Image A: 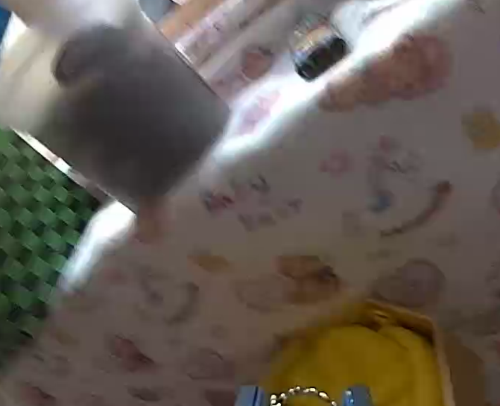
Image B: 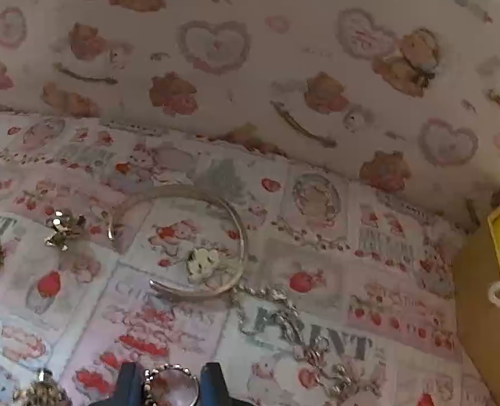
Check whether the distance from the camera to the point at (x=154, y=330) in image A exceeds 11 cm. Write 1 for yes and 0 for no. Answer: 1
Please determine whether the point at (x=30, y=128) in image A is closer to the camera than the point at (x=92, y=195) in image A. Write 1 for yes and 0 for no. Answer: 1
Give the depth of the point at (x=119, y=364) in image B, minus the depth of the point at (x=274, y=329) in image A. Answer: -12.2 cm
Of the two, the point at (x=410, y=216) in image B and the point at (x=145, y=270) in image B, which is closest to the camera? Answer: the point at (x=145, y=270) in image B
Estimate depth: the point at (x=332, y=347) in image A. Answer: 22.2 cm
